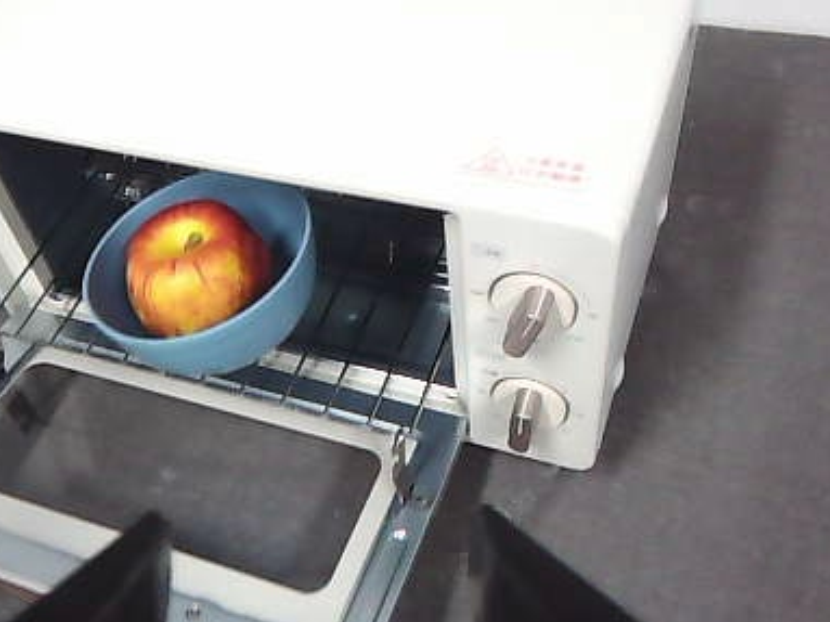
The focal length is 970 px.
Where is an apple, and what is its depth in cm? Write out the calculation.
Pixel: (189, 267)
Edge pixels: (131, 305), (252, 228)
Span in pixels = √((252 − 131)² + (305 − 228)²) = 143 px
Real span ≈ 7.0 cm
Distance from the camera = focal length × real span ÷ span in pixels = 970 × 7.0 ÷ 143 = 47.5 cm
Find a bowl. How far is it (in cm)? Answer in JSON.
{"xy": [254, 321], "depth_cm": 44.2}
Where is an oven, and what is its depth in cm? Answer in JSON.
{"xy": [428, 70], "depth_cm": 43.6}
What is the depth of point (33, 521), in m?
0.551
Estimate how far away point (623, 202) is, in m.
0.370
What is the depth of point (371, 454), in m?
0.556
